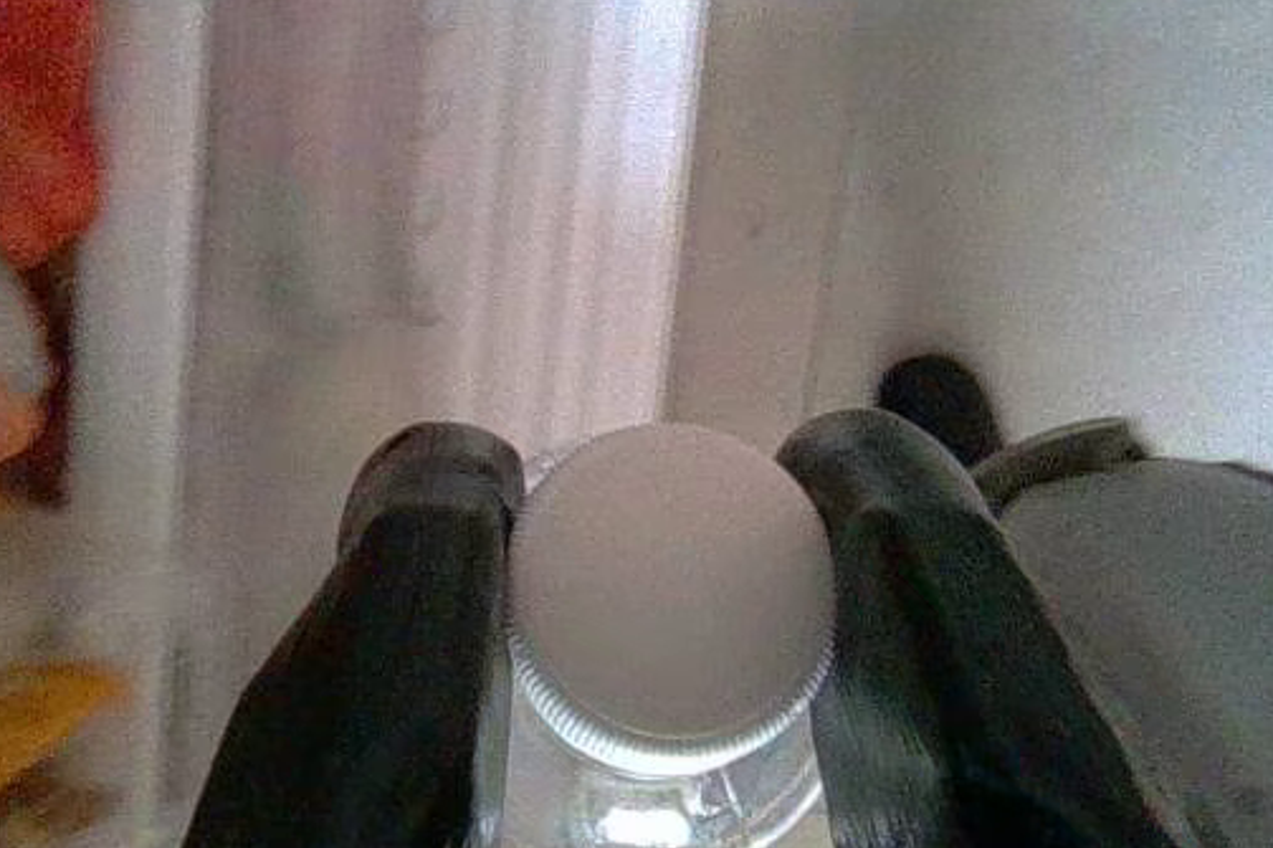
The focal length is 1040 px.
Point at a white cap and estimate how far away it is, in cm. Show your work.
Pixel: (669, 623)
Opposite edges: (671, 426), (671, 773)
Size in pixels = 773 - 426 = 347 px
True size ~ 2.8 cm
Depth = focal length * true size / size in pixels = 1040 * 2.8 / 347 = 8.4 cm
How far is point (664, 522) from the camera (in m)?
0.088
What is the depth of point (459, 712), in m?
0.064
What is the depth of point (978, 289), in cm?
63.4
